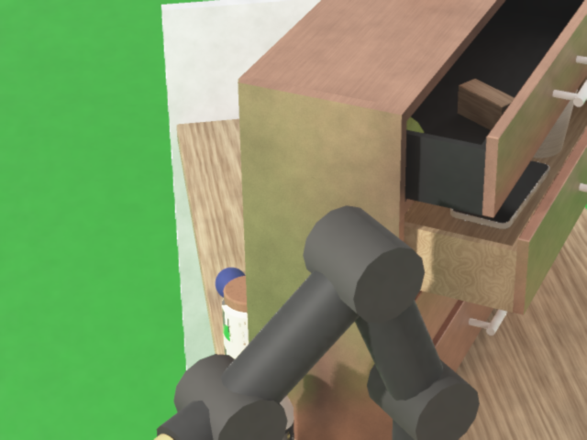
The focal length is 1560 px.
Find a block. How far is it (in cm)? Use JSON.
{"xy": [481, 103], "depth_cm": 170.3}
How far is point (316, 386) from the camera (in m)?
1.750
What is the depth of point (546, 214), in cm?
160.1
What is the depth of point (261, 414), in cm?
151.4
